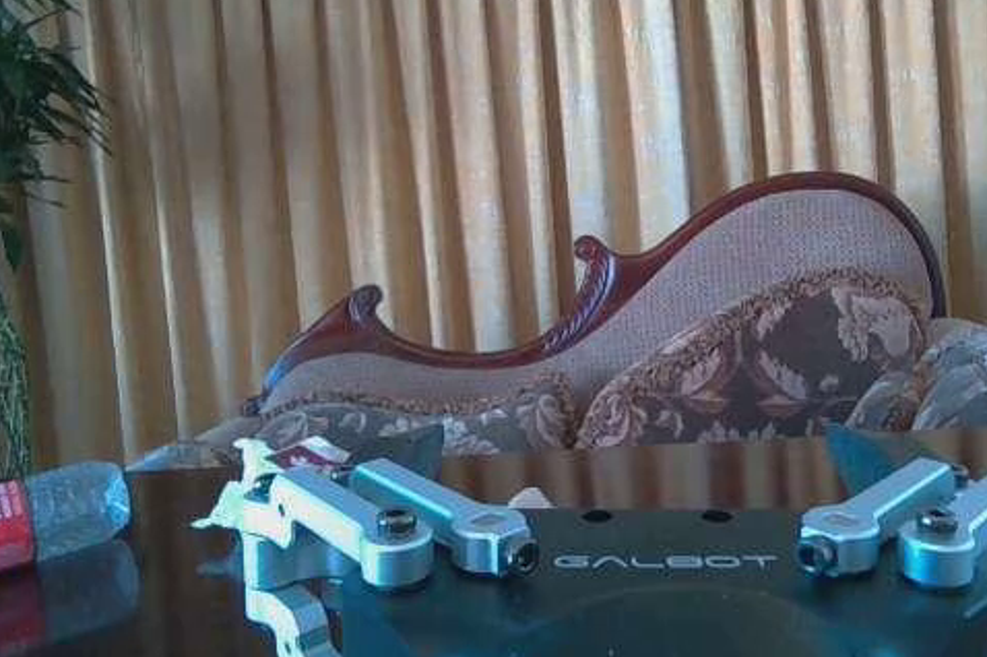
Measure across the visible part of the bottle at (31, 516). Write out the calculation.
Actual span ~ 5.7 cm
Endpoints: (22, 481), (42, 559)
Apparent span = sqrt((42 - 22)**2 + (559 - 481)**2) = 81 px
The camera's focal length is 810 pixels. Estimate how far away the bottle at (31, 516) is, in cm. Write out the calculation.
Depth = focal length * actual span / apparent span = 810 * 5.7 / 81 = 57.0 cm
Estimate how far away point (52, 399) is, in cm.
263.0
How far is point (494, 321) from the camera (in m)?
2.501
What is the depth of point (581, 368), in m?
1.887
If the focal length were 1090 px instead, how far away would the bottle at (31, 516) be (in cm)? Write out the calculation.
Depth = focal length * actual span / apparent span = 1090 * 5.7 / 81 = 76.7 cm
